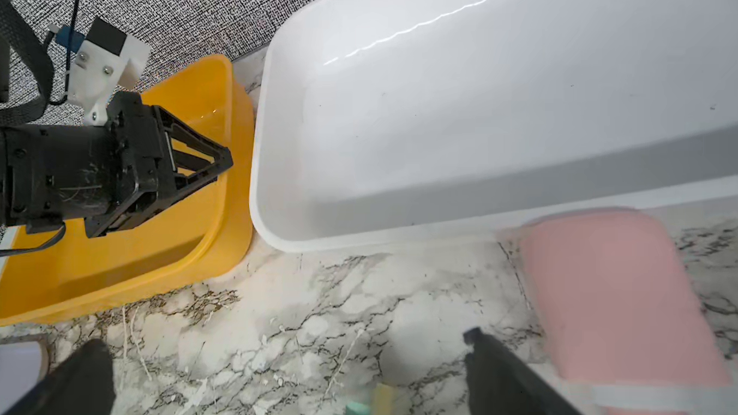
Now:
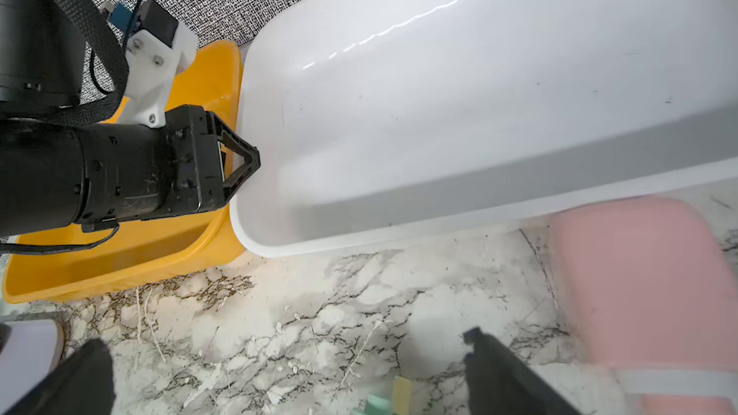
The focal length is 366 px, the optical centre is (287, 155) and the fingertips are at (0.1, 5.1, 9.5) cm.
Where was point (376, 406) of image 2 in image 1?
[355, 412]
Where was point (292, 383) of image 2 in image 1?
[277, 396]
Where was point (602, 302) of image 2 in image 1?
[569, 316]
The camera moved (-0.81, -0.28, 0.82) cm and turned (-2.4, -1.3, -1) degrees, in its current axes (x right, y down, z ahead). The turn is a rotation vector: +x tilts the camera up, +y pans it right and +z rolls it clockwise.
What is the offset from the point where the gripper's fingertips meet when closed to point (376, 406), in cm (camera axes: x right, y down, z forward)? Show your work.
Match in image 1: (355, 412)
Lens distortion: small
Corrected for the turn = (355, 412) rotated by (2.4, 1.3, 1) degrees = (357, 392)
Shift in x = 357 - 376 = -19 px
Pixels from centre = 357 - 287 = 70 px
Depth = (focal length * move right - pixels from centre * move ahead) / shift = (366 * (-0.81) - 70 * 0.82) / (-19) = (-296.46 - 57.4) / (-19) = -353.86 / (-19) = 18.6 cm
Right of the camera: about 4.5 cm
Down from the camera: about 11.9 cm
From the fingertips = (right, down, depth) - fingertips = (4.5, 11.9, 18.6) - (0.1, 5.1, 9.5) = (4.4, 6.8, 9.1) cm
Between the fingers? no
